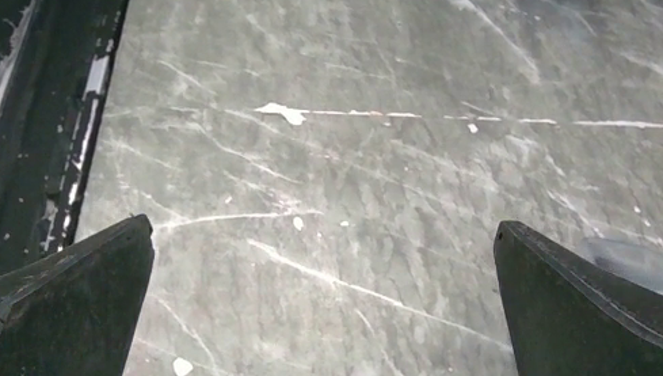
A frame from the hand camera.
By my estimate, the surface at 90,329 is 4.6 in from the camera.
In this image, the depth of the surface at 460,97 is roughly 16.7 in.
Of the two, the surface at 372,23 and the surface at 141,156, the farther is the surface at 372,23.
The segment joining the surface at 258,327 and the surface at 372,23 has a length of 9.7 in.
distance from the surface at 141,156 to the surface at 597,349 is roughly 13.4 in
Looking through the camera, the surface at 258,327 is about 13.3 in away.
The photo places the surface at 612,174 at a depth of 15.9 in.
